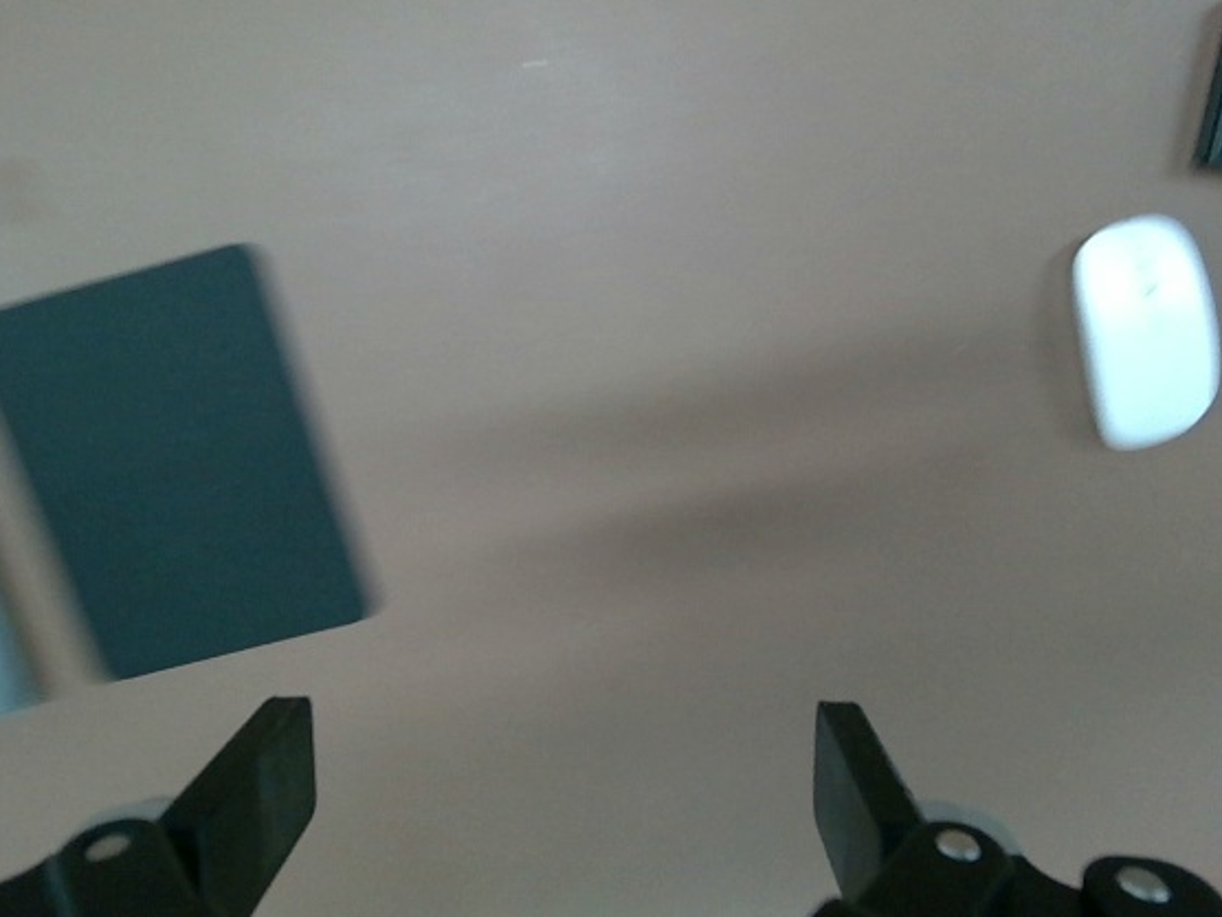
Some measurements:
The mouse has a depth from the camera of 41 centimetres.
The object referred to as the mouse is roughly 12 centimetres long.
